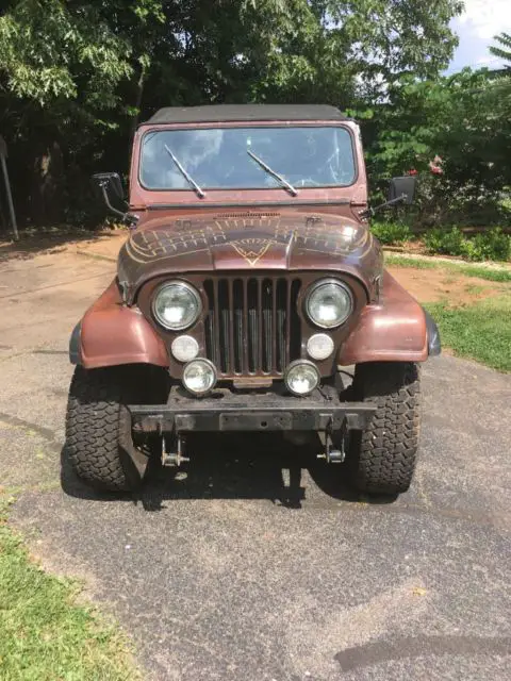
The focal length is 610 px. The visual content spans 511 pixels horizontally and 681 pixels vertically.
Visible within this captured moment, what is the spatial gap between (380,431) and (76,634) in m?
1.51

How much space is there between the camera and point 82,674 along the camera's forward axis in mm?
2000

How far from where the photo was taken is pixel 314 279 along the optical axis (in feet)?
8.61

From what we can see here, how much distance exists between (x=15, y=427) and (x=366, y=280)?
2.50 m

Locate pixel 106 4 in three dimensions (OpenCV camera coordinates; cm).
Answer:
(-238, -537, 984)

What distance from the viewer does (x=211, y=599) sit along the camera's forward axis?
2.40 m

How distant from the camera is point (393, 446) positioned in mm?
2852

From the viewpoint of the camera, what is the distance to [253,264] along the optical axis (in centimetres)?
258

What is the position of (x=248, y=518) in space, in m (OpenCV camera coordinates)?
(-0.03, 0.85, 2.94)

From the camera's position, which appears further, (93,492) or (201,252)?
(93,492)

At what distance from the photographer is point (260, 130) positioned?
3854mm

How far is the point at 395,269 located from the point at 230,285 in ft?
21.7

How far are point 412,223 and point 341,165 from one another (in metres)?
8.04

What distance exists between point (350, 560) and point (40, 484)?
5.39ft

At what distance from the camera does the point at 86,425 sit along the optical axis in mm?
2834

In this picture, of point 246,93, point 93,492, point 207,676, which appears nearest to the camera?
point 207,676

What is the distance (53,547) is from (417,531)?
1649 mm

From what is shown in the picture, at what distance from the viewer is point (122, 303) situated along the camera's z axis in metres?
2.77

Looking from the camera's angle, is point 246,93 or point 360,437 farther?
point 246,93

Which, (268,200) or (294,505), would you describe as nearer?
(294,505)

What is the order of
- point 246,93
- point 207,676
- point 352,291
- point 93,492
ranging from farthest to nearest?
point 246,93 > point 93,492 > point 352,291 > point 207,676

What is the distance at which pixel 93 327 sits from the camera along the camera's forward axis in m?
2.69

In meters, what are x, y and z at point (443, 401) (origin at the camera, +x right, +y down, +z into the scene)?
(1.34, 0.44, 4.37)
